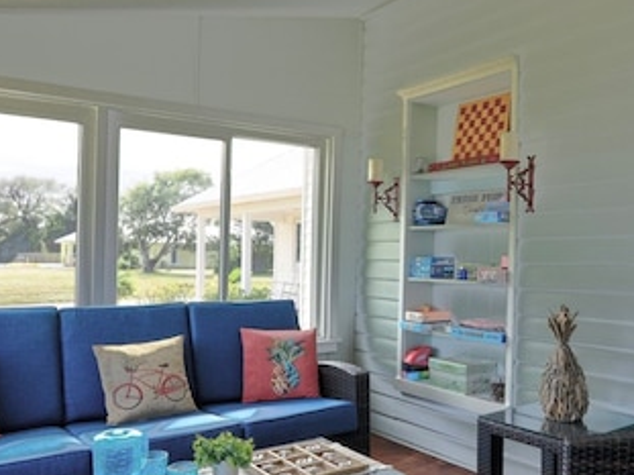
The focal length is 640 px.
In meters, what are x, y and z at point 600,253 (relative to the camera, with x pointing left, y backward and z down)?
(-1.43, -3.02, 0.08)

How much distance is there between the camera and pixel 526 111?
345 centimetres

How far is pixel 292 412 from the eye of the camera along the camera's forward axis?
10.6 ft

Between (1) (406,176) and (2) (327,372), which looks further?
(1) (406,176)

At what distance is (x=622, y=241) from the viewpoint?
2900 millimetres

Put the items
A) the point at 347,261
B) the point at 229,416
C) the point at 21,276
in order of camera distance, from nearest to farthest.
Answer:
1. the point at 229,416
2. the point at 21,276
3. the point at 347,261

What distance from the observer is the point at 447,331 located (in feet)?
12.9

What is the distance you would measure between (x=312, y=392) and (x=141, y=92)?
215 centimetres

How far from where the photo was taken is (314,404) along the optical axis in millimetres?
3358

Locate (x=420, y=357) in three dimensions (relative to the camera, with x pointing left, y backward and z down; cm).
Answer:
(-70, -415, 80)

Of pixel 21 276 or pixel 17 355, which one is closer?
pixel 17 355

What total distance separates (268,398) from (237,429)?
439mm

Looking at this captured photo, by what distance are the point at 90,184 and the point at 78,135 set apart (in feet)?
0.99

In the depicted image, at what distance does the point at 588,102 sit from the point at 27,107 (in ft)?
10.3

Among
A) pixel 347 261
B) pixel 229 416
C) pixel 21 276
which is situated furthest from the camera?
pixel 347 261

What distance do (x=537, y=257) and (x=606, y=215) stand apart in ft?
1.63

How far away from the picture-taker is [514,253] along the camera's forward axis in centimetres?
347

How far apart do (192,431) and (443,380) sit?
163 cm

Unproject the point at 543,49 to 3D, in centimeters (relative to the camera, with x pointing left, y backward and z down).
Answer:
(-125, -337, -103)

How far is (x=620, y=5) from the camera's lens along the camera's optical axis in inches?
116

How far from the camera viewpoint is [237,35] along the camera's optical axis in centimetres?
448

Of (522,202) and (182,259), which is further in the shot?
(182,259)

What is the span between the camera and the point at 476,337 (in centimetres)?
368
